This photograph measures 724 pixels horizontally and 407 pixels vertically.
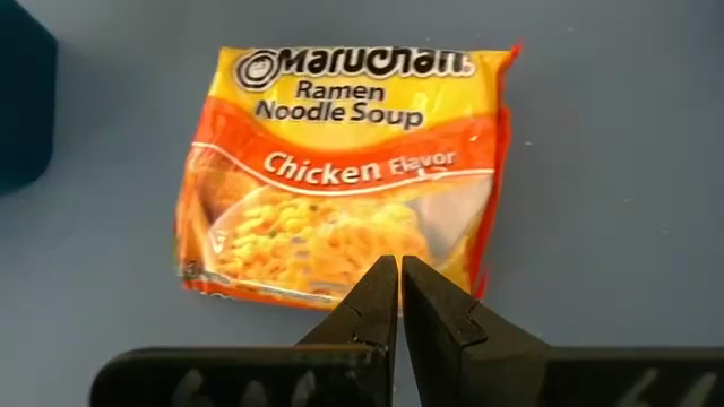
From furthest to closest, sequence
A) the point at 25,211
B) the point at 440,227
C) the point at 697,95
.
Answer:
the point at 25,211 > the point at 697,95 > the point at 440,227

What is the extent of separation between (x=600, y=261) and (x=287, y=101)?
13.4cm

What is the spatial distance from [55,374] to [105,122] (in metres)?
0.13

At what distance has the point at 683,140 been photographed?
143 millimetres

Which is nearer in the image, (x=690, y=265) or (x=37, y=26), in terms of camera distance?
(x=690, y=265)

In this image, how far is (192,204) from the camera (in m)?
0.14

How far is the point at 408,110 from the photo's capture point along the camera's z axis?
0.13 metres

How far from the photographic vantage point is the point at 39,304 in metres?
0.17

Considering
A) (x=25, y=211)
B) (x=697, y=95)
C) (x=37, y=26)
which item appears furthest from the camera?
(x=37, y=26)

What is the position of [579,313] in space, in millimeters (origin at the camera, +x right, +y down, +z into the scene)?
(79, 39, 133)

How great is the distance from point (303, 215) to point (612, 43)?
0.504 feet

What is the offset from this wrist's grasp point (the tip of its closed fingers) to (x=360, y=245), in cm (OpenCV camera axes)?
(-1.2, -0.6, 1.0)

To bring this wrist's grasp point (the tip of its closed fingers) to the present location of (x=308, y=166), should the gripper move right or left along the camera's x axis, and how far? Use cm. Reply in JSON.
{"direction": "left", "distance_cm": 3.1}

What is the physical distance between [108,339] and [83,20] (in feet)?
0.65

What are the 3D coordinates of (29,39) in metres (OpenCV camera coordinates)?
(-0.194, -0.097, 0.211)

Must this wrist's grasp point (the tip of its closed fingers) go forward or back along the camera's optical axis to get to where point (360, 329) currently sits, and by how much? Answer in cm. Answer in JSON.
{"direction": "back", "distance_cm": 4.6}

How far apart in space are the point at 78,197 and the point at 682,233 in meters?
0.27

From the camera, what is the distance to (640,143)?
14.6 centimetres

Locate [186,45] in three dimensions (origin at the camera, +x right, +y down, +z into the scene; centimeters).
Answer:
(-10.1, -9.1, 20.5)

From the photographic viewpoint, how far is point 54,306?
173 mm

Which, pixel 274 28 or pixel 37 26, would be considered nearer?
pixel 274 28

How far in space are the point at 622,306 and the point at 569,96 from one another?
87mm

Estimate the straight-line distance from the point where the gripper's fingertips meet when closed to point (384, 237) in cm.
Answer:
1.4

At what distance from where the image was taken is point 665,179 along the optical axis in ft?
0.46

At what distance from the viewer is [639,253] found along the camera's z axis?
13.5 cm

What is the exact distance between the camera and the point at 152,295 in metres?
0.17

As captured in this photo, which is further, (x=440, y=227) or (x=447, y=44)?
(x=447, y=44)
